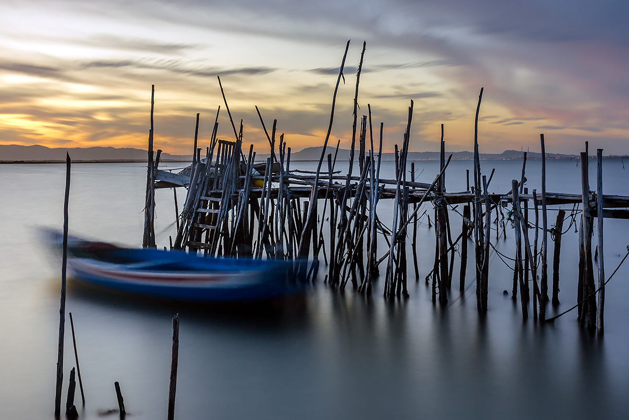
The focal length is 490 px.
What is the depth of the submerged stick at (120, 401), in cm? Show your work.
Opposite edges: (116, 381), (123, 416)
Real size ≈ 40.6 cm
Size in pixels = √((123 − 116)² + (416 − 381)²) = 36 px
Distance = focal length × real size ÷ size in pixels = 490 × 40.6 ÷ 36 = 552.6 cm
